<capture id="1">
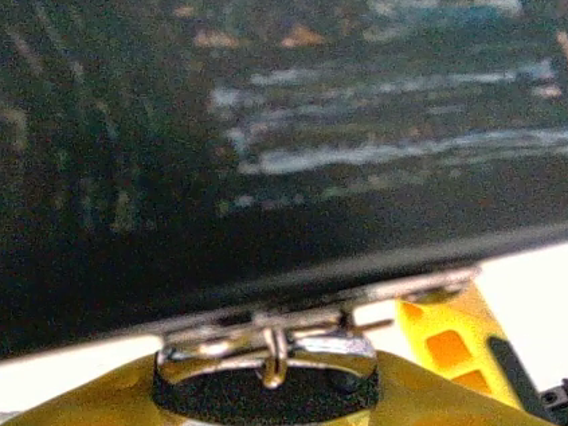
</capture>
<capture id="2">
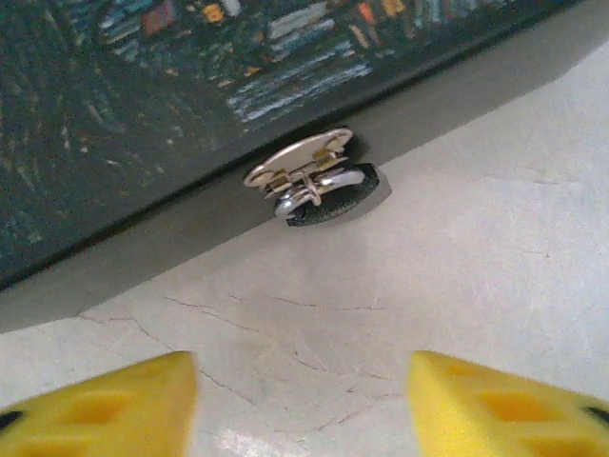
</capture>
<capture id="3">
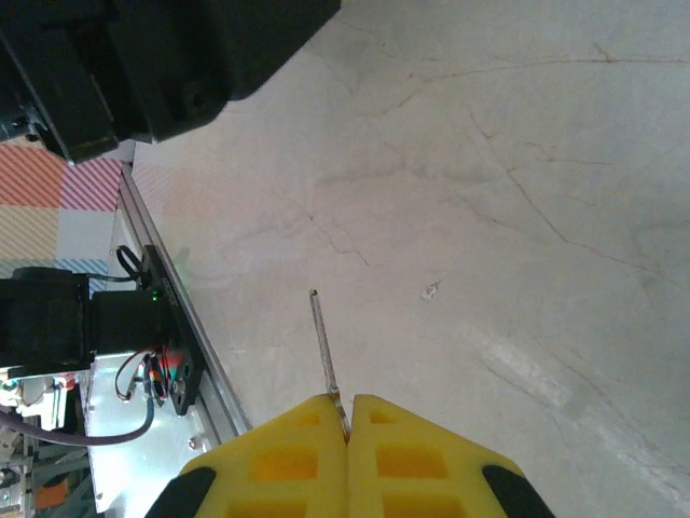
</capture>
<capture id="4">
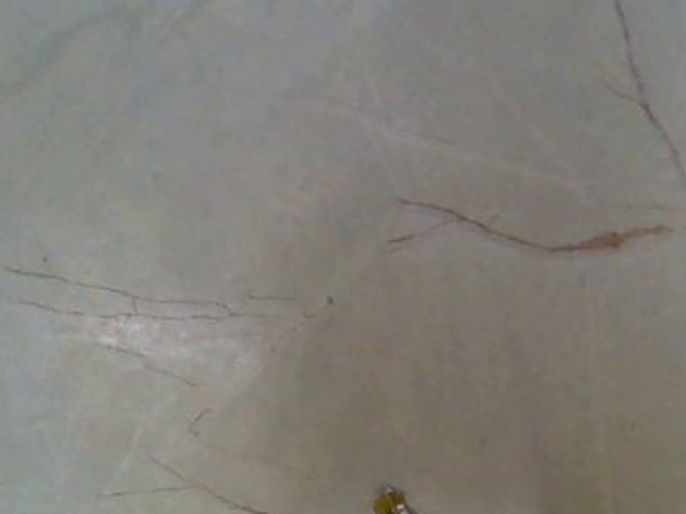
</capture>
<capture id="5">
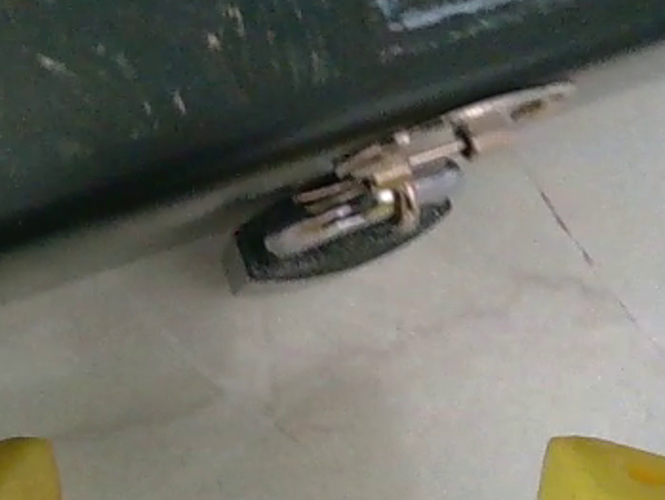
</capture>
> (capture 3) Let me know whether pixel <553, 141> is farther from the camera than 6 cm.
yep
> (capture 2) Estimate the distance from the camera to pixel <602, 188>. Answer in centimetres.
14.1 cm
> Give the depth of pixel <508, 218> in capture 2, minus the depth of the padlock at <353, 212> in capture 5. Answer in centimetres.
6.0 cm
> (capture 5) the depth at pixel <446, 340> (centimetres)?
14.5 cm
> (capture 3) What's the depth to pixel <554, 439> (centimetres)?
12.7 cm
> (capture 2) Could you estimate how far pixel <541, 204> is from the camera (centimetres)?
14.3 cm
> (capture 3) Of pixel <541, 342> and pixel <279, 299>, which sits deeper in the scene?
pixel <279, 299>
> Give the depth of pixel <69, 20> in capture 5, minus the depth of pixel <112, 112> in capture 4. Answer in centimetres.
-4.0 cm
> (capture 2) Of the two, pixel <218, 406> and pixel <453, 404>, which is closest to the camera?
pixel <453, 404>
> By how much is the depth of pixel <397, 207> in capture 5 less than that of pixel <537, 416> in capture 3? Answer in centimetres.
4.7 cm
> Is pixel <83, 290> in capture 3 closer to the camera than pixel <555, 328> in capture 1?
yep
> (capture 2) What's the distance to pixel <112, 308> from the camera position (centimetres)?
15.3 cm
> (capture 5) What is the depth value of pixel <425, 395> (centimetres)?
14.3 cm
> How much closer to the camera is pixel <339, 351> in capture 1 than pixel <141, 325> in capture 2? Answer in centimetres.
7.0 cm
